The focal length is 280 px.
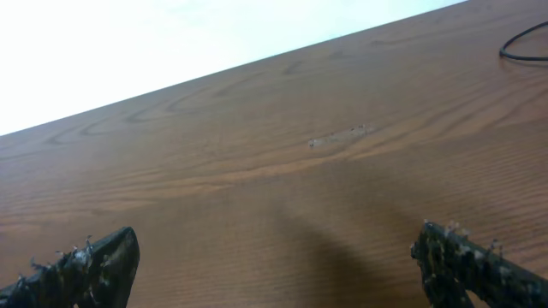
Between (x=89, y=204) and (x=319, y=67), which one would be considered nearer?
(x=89, y=204)

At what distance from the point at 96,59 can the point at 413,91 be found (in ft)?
1.955

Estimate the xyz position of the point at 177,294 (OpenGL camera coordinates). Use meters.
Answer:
(-0.087, -0.132, -0.257)

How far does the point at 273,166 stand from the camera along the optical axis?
345mm

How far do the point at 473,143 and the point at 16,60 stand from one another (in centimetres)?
80.5

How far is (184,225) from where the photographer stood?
315mm

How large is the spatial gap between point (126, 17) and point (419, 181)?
559 millimetres

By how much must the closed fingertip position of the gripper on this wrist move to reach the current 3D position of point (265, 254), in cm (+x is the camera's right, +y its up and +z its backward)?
(-0.6, -6.1, -16.7)

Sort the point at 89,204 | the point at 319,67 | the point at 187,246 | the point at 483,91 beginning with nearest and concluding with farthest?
the point at 187,246 < the point at 483,91 < the point at 89,204 < the point at 319,67

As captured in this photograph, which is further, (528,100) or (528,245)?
(528,100)

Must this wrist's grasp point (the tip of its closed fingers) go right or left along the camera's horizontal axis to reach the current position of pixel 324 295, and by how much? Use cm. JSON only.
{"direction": "right", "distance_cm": 4.2}

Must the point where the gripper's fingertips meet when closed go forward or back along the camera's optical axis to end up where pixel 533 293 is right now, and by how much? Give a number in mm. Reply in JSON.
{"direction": "back", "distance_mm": 38}

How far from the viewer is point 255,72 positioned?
550 mm

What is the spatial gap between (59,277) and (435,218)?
0.263 meters

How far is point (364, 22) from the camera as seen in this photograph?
536 mm

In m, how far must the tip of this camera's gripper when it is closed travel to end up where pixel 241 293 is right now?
0.173

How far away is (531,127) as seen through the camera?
280 mm

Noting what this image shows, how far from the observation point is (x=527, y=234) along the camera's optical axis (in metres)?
0.211

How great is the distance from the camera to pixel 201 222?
0.312 metres

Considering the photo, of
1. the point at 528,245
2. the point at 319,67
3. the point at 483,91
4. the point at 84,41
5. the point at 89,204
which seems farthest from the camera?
the point at 84,41

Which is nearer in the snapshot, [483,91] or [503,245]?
[503,245]

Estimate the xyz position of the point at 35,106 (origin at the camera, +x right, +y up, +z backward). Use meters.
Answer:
(-0.547, 0.107, -0.638)

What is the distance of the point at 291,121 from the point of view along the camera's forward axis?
1.317 feet

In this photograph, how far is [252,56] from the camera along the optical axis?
573 millimetres

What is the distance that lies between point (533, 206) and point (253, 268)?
24.1 centimetres

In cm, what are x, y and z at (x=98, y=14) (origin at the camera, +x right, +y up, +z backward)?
(-32.1, 25.6, -51.1)

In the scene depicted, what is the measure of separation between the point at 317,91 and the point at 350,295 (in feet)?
1.011
